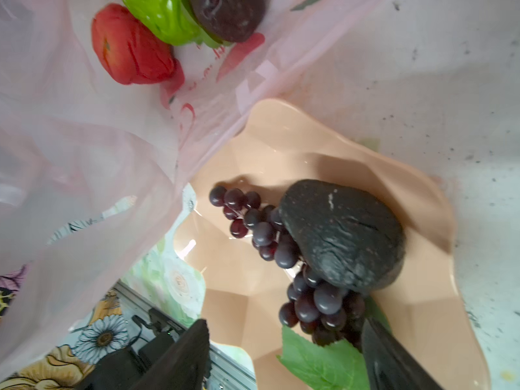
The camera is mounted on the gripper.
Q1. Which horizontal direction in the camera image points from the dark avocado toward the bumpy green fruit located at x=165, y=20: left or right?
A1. left

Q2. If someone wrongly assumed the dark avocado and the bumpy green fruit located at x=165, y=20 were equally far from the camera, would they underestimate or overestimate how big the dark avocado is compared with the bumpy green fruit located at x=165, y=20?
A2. overestimate

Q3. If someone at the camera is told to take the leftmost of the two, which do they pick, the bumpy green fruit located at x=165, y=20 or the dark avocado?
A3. the bumpy green fruit

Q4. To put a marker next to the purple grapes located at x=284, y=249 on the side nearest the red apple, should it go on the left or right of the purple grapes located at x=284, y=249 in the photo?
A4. left

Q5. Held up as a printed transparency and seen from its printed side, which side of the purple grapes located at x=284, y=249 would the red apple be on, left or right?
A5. left

